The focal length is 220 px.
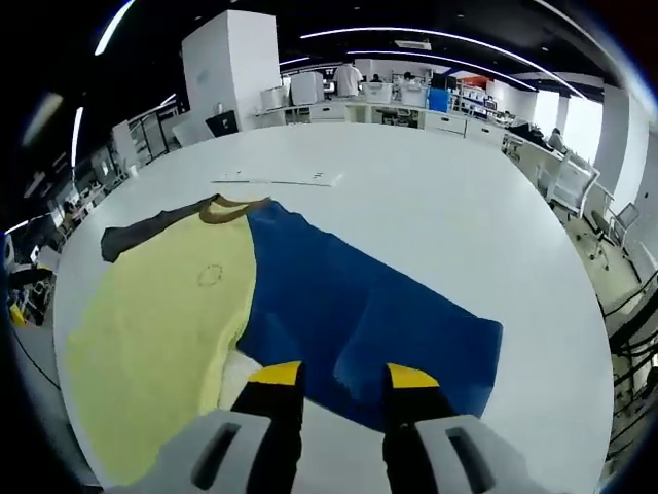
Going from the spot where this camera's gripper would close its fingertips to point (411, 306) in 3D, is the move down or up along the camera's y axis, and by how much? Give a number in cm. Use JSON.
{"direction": "up", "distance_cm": 2.1}

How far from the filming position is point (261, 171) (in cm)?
40.5

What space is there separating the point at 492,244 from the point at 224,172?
1.831 feet

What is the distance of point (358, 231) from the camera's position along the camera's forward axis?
0.795 ft

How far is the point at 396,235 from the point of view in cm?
23.4

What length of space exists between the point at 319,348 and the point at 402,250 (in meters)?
0.13

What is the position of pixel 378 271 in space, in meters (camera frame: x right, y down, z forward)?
(0.036, 0.007, 0.196)

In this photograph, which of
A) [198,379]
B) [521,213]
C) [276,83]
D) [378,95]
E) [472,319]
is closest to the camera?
[198,379]

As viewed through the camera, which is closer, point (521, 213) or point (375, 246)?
point (375, 246)

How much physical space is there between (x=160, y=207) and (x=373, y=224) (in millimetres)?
472

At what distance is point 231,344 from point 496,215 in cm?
36.7

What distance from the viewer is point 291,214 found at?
0.875 ft

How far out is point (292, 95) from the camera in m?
1.75

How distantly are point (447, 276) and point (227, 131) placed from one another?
2.75m

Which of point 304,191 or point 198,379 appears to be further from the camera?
point 304,191

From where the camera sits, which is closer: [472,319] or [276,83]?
[472,319]

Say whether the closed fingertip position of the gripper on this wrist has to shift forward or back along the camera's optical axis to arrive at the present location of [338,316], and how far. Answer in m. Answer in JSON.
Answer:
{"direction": "forward", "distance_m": 0.038}

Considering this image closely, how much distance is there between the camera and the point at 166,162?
2.714 ft

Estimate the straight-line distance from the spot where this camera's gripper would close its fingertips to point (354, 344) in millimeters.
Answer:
19

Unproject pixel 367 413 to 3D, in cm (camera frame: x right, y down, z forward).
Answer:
(1.8, 9.5, 11.3)

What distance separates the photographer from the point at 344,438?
102mm

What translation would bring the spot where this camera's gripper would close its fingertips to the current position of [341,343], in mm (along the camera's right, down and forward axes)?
(-10, 2, 22)

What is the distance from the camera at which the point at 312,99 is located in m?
1.76

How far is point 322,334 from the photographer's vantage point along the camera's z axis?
0.15 m

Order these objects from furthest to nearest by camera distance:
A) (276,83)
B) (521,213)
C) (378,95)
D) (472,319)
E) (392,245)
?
(276,83)
(378,95)
(521,213)
(392,245)
(472,319)

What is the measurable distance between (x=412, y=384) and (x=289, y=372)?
0.186 ft

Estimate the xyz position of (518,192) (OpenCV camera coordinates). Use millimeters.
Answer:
(381, -149, 325)
